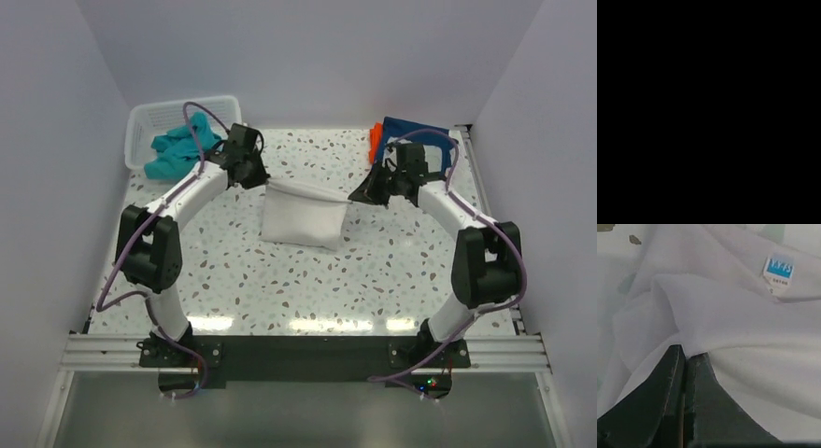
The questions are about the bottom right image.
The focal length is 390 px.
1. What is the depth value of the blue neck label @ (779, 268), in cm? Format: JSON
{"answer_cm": 28.9}
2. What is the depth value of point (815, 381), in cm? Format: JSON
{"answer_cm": 17.1}
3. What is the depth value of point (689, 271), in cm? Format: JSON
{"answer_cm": 25.3}
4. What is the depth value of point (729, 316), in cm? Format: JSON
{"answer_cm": 14.8}
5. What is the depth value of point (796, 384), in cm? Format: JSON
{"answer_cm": 16.8}
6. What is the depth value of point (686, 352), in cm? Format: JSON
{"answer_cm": 13.6}
